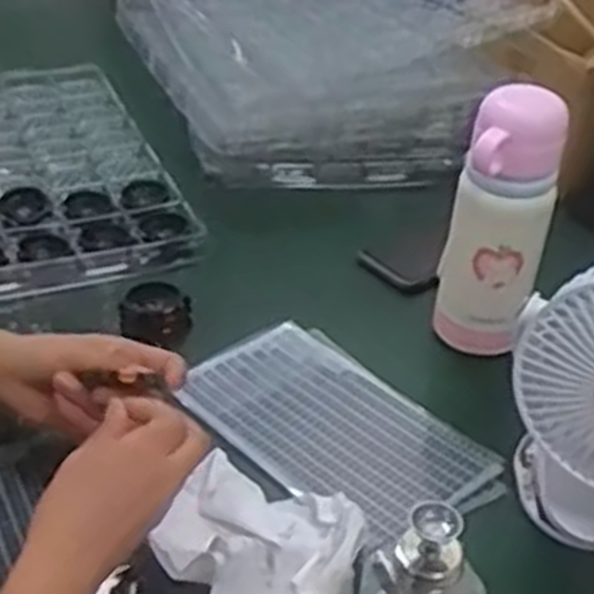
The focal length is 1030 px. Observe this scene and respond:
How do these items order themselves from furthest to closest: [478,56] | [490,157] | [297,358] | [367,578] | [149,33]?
[149,33], [478,56], [297,358], [490,157], [367,578]

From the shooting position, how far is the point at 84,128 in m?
1.16

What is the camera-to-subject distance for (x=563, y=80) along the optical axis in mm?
1040

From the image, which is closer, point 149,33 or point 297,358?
point 297,358

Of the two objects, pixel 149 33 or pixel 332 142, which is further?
pixel 149 33

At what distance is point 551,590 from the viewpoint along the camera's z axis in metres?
0.64

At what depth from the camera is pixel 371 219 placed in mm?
1134

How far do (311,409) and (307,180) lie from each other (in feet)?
1.22

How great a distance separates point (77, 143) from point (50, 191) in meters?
0.11

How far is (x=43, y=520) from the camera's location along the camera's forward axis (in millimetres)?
540

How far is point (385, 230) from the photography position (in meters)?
1.14

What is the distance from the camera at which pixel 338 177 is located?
109.6cm

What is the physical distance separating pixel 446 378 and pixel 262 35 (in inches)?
18.86

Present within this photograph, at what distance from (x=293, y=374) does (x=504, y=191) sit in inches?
8.28

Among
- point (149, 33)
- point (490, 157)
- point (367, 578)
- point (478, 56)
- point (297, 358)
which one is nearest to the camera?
point (367, 578)

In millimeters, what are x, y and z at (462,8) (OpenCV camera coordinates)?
(178, -311, 1132)

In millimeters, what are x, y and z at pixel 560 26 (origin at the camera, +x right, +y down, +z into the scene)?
(297, -304, 1180)

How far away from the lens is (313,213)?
1.12 m

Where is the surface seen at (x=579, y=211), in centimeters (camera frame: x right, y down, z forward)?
(28.7, -8.6, 105.9)

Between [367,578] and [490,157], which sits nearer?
[367,578]

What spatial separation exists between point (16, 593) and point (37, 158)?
0.66 metres

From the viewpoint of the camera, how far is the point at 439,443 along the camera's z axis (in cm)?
76.5

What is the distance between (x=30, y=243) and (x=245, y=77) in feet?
0.89
